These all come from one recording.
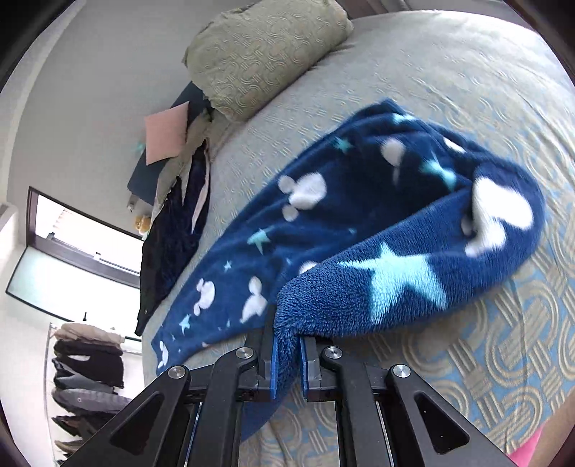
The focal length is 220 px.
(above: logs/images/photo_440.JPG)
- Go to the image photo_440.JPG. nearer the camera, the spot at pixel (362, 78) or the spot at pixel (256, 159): spot at pixel (362, 78)
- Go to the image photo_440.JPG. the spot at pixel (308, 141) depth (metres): 0.390
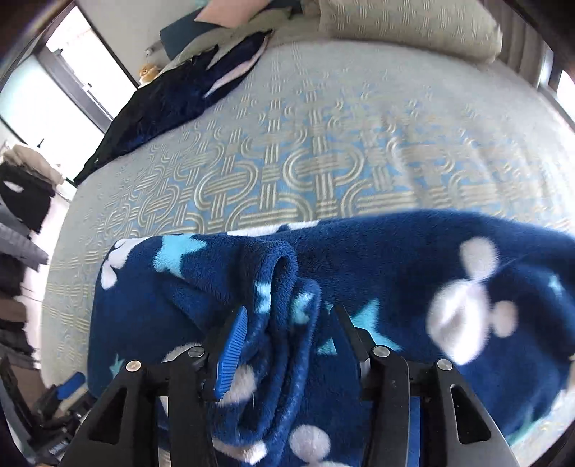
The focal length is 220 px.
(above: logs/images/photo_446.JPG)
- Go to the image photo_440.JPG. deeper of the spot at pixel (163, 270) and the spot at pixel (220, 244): spot at pixel (163, 270)
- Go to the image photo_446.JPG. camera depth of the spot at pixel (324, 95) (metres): 0.280
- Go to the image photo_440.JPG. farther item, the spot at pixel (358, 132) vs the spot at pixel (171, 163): spot at pixel (171, 163)
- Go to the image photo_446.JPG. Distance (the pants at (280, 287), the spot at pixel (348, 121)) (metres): 0.238
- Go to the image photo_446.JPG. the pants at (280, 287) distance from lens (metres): 0.126
